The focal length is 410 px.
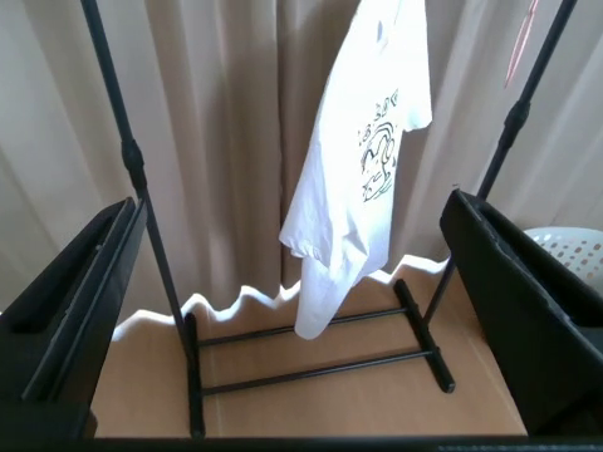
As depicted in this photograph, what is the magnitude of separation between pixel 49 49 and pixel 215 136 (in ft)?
1.255

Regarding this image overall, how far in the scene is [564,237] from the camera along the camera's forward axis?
4.351 ft

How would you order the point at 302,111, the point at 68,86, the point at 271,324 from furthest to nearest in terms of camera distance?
the point at 271,324 → the point at 302,111 → the point at 68,86

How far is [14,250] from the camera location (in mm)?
1091

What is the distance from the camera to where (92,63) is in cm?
78.4

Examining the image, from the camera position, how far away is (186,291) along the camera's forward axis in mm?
1374

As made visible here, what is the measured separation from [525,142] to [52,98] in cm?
123.9

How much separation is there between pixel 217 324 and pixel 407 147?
2.737 feet

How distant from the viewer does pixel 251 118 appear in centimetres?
96.3

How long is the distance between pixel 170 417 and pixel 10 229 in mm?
699

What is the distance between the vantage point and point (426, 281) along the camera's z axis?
1.554m

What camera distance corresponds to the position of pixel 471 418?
121.3 centimetres

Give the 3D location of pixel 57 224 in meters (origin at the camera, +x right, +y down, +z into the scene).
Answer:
(-0.650, -0.005, 1.035)

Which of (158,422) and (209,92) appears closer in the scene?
(209,92)

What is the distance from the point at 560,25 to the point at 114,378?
55.39 inches

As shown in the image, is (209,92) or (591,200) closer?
(209,92)

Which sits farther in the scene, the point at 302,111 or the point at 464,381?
the point at 464,381

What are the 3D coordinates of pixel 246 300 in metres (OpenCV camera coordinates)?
(-0.198, 0.268, 1.464)

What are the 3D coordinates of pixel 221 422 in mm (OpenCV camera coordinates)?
(-233, 572, 1172)

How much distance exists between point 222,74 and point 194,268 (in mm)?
645

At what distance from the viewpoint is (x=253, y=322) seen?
4.619 feet

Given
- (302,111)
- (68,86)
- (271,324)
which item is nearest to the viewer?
(68,86)

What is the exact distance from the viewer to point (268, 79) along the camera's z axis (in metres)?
0.892
